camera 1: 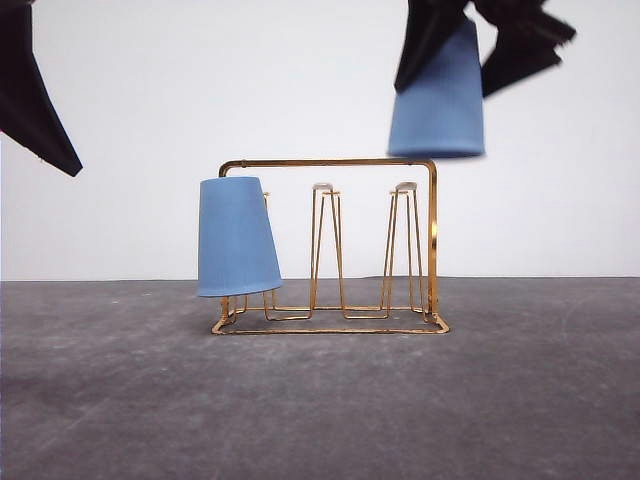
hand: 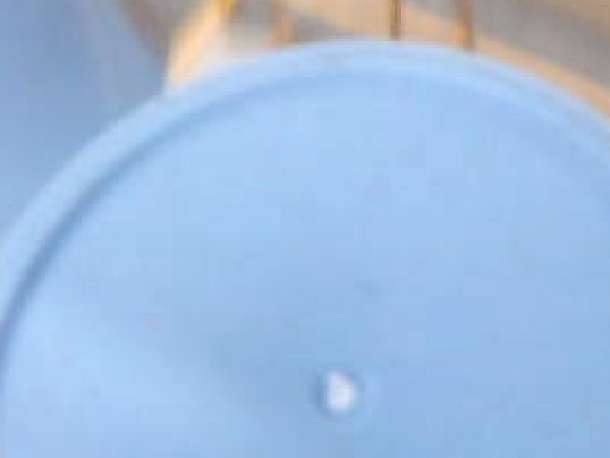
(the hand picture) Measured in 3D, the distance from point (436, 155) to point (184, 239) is 2.2 cm.
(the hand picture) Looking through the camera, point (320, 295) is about 8.2 cm away.
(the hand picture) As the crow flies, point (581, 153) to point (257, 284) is 2.8 cm.
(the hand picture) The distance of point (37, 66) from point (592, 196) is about 21.0 cm.
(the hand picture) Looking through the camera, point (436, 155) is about 8.3 cm away.
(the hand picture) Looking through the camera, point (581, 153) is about 8.2 cm away.
